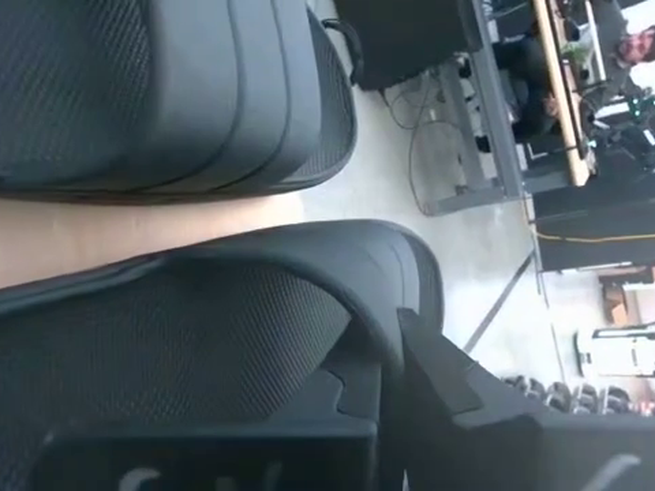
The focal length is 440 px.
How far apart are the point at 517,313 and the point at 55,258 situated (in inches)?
150.24

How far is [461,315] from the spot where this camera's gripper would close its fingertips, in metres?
2.762

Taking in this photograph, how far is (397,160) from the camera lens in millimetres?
2369

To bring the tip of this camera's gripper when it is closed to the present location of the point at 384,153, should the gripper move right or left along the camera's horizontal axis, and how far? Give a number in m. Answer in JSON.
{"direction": "right", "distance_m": 0.276}

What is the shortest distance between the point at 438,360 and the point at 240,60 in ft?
0.317

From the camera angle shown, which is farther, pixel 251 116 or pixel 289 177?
pixel 289 177

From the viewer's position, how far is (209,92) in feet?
0.385

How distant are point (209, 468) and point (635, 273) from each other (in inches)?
196.17

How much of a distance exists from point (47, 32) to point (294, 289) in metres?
0.088

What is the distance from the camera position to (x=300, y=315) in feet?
0.433

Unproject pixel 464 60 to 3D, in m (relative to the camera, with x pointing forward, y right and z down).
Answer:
(2.540, 0.796, -1.072)

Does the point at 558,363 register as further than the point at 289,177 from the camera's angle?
Yes

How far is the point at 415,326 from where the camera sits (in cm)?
9.5

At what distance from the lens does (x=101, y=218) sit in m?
0.126

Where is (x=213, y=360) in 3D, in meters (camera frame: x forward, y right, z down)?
(0.129, -0.033, 0.033)

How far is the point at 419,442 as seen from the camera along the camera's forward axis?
78 mm

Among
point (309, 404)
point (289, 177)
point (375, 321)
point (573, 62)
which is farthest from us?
point (573, 62)

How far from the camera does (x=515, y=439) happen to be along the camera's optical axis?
0.153 ft

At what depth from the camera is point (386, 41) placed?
6.752 ft

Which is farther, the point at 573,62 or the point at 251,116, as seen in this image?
the point at 573,62

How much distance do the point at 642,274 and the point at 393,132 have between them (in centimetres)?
322.9

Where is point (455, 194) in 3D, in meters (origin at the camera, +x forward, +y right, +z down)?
(2.589, 0.753, -0.301)

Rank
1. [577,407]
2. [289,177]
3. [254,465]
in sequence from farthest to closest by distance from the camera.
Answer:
1. [577,407]
2. [289,177]
3. [254,465]

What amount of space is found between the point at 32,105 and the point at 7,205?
0.024 metres

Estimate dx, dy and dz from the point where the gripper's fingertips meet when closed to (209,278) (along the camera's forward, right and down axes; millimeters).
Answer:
(25, -50, -9)

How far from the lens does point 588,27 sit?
2.198m

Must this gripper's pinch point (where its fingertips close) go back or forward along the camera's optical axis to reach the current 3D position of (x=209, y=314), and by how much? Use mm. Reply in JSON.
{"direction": "forward", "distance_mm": 24}
